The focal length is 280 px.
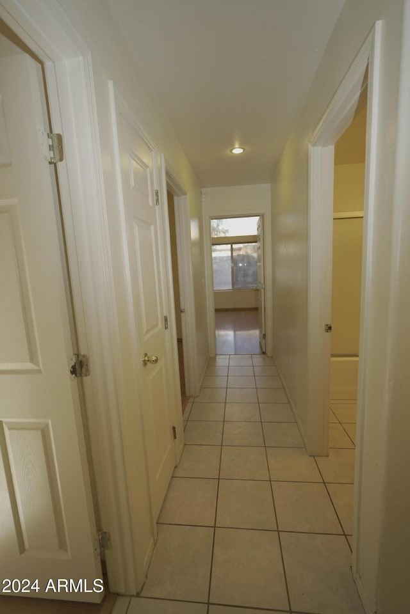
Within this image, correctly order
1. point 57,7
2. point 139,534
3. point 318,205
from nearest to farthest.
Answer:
point 57,7 → point 139,534 → point 318,205

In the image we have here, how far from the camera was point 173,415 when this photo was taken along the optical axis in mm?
1948

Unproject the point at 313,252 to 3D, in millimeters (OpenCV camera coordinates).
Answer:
(694, -346, 1771)

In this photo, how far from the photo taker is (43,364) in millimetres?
992

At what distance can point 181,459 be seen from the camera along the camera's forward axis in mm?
2018

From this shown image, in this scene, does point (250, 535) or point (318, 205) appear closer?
point (250, 535)

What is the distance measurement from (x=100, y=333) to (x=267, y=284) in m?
3.23

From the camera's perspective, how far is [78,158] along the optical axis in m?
0.93

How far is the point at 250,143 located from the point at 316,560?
294 cm

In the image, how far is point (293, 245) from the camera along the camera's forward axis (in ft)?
7.76

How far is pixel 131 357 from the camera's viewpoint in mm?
1232

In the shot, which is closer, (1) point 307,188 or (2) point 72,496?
(2) point 72,496

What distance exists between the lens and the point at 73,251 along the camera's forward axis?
3.18 feet

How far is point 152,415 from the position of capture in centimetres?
152

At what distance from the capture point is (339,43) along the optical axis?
1.23 m

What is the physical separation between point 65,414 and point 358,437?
115cm

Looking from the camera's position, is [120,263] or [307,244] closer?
[120,263]

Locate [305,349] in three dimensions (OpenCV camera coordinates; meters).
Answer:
(0.72, 0.31, 2.00)

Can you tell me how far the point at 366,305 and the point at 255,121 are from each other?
1817 millimetres

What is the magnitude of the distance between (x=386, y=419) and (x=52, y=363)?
115cm

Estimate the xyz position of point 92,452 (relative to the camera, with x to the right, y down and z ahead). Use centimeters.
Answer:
(-45, 58, 110)

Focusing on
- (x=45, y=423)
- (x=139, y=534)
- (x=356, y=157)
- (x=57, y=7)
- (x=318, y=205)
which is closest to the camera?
(x=57, y=7)

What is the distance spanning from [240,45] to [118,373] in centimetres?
165
